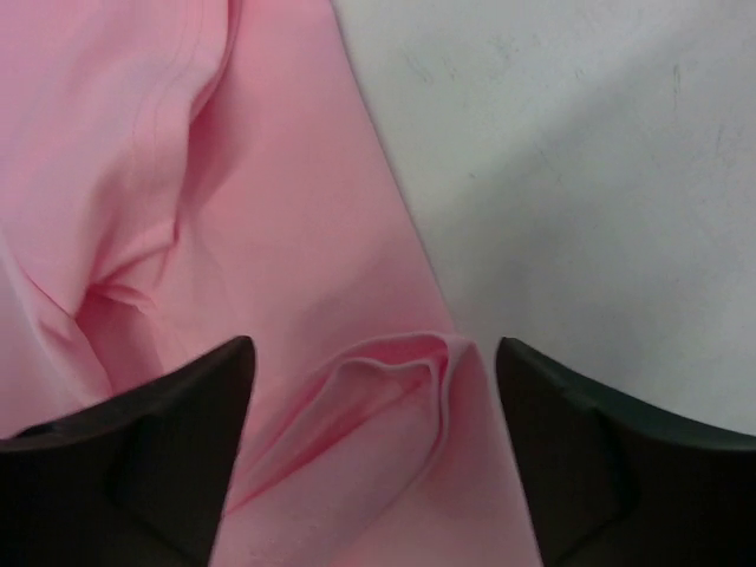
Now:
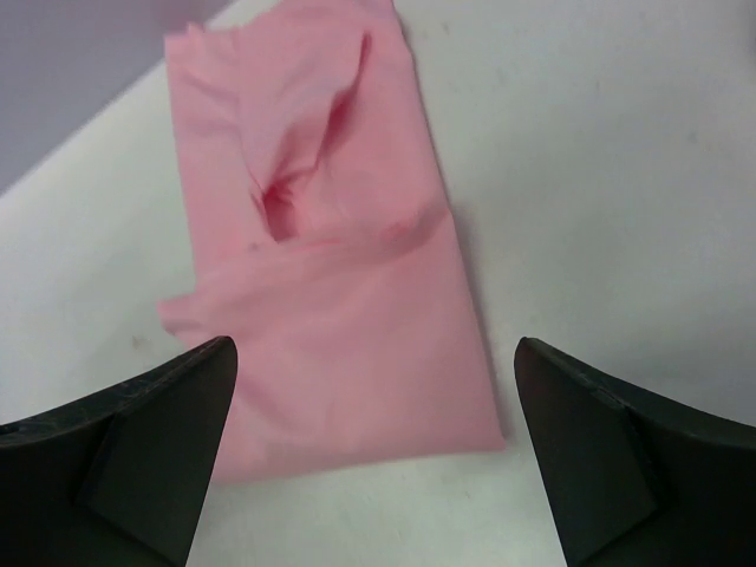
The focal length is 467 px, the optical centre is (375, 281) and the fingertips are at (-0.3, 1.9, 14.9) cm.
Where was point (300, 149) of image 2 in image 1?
[135, 213]
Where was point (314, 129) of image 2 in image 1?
[159, 168]
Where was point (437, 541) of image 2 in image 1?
out of view
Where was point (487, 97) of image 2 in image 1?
[483, 90]
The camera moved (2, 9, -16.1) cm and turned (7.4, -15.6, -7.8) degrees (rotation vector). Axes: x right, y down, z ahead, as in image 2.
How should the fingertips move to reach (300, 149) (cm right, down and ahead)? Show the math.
In image 1: (135, 213)
Lens distortion: small
Without the rotation = (135, 213) rotated by (-7.4, 15.6, 7.8) degrees = (287, 257)
Disparity in y = 257 - 149 = 108 px
Pixels from centre = 257 - 281 = -24 px
Depth = (focal length * move down - pixels from centre * move ahead) / disparity = (467 * 9 - (-24) * (-16.1)) / 108 = (4203 - 386.4) / 108 = 3816.6 / 108 = 35.3 cm
Right of the camera = (x - centre x) * depth / focal length = (300 - 375) * 35.3 / 467 = -5.7 cm
Down from the camera = (y - centre y) * depth / focal length = (149 - 281) * 35.3 / 467 = -10.0 cm
Offset = (right, down, depth) - fingertips = (-5.7, -10.0, 35.3) - (-0.3, 1.9, 14.9) = (-5.4, -11.9, 20.4) cm
Between the fingers? no
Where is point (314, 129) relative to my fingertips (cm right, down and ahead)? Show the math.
In image 1: (159, 168)
Lens distortion: small
Without the rotation = (159, 168) rotated by (-7.4, 15.6, 7.8) degrees = (313, 219)
Disparity in y = 219 - 129 = 90 px
Pixels from centre = 219 - 281 = -62 px
Depth = (focal length * move down - pixels from centre * move ahead) / disparity = (467 * 9 - (-62) * (-16.1)) / 90 = (4203 - 998.2) / 90 = 3204.8 / 90 = 35.6 cm
Right of the camera = (x - centre x) * depth / focal length = (314 - 375) * 35.6 / 467 = -4.7 cm
Down from the camera = (y - centre y) * depth / focal length = (129 - 281) * 35.6 / 467 = -11.6 cm
Offset = (right, down, depth) - fingertips = (-4.7, -11.6, 35.6) - (-0.3, 1.9, 14.9) = (-4.4, -13.5, 20.7) cm
Between the fingers? no
